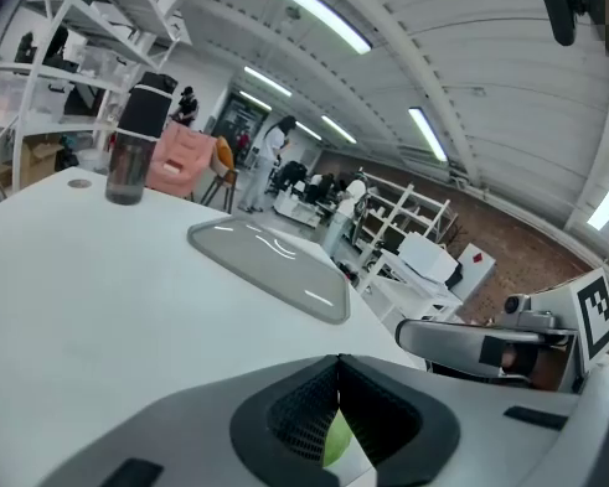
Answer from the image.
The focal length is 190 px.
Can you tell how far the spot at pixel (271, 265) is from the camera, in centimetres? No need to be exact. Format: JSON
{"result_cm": 40}
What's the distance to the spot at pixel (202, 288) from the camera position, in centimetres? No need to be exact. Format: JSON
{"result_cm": 26}
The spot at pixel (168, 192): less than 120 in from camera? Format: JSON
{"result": true}
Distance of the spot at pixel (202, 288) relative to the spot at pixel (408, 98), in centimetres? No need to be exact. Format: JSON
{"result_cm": 366}
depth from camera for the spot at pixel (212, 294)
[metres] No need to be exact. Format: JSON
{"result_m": 0.26}
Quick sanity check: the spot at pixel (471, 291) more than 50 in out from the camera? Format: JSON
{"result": true}
